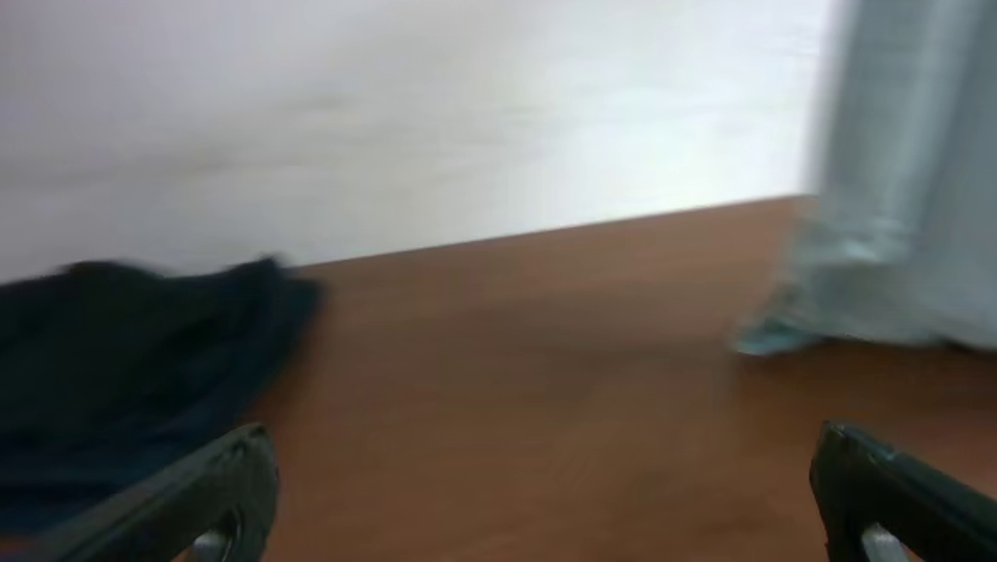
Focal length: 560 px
Aligning the TCP with the navy garment located at <142, 354> requires a shift to the left.
Depth-wise, along the approach, the navy garment located at <142, 354> lies in front of the fingers by 9.4 in.
